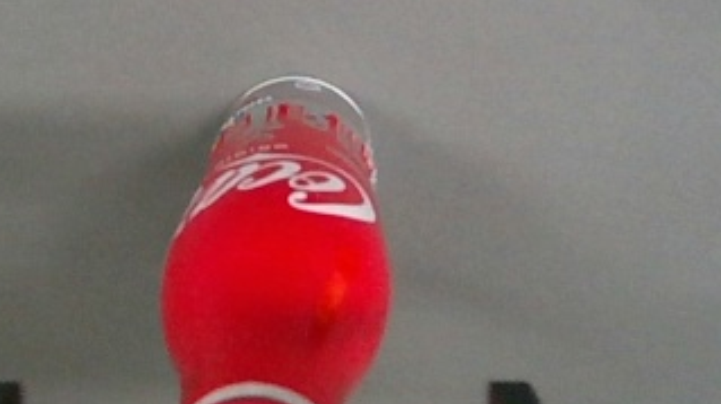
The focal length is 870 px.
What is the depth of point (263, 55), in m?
0.290
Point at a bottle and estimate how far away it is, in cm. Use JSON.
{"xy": [276, 269], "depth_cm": 16.7}
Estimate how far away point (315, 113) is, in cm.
25.8
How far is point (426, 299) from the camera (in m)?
0.310
